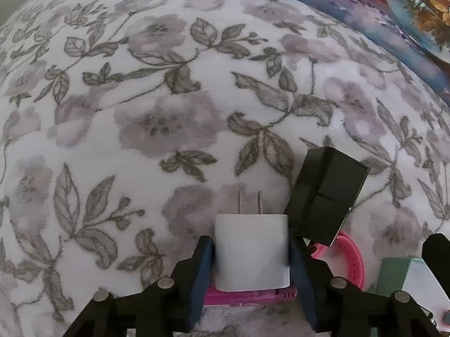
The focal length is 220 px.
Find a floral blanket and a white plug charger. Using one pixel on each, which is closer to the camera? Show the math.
Floral blanket: at (135, 98), depth ~ 14.6 cm
White plug charger: at (251, 244), depth ~ 11.3 cm
Depths: 11.3 < 14.6
Answer: white plug charger
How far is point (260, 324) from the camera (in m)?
0.13
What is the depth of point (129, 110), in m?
0.14
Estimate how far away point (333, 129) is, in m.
0.17
